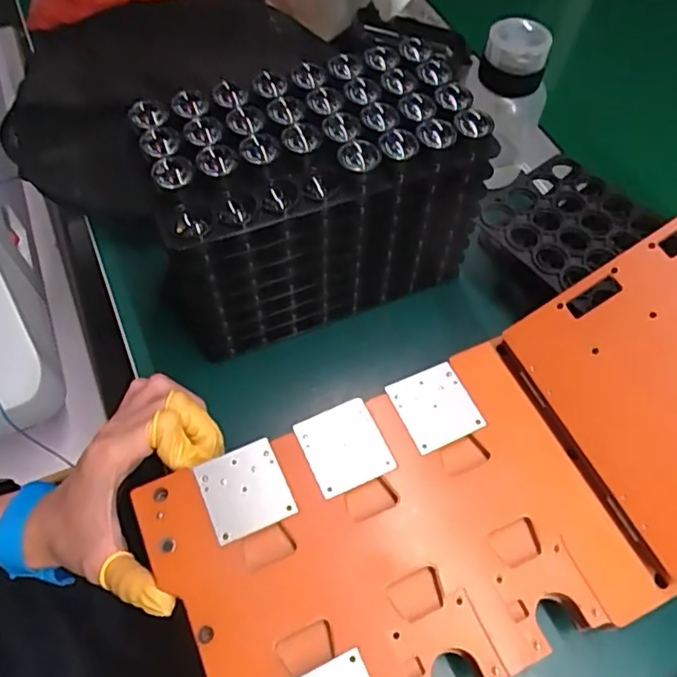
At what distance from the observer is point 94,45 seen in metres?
0.52

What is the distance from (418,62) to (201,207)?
0.16m

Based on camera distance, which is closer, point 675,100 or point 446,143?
point 446,143

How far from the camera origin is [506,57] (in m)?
0.41

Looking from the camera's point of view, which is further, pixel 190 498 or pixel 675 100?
pixel 675 100

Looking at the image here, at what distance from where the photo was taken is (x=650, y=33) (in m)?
0.88

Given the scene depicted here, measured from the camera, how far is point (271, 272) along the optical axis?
35.2 centimetres

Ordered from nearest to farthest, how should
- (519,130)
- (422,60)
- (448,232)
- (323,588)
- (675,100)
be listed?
(323,588), (422,60), (448,232), (519,130), (675,100)

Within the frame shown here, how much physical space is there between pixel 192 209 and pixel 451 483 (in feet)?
0.67

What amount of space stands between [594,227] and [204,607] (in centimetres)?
34.0

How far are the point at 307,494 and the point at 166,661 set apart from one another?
1.024ft

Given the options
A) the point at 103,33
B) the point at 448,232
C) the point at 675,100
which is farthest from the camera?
the point at 675,100

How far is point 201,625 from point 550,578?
7.05 inches

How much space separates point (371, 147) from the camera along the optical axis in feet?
1.04

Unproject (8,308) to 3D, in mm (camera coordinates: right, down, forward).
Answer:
(-286, -26, 518)

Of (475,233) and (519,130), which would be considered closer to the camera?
(475,233)

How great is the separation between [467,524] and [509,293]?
0.621 feet

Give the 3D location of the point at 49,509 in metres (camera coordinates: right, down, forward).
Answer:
(-0.173, 0.103, 0.355)

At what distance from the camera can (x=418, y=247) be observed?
391 mm

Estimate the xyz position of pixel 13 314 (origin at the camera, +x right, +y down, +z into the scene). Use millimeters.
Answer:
(-282, -21, 520)

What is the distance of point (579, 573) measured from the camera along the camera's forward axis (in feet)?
0.99

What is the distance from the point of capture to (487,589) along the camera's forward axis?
0.30m

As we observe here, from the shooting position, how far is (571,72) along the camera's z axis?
102.7 centimetres
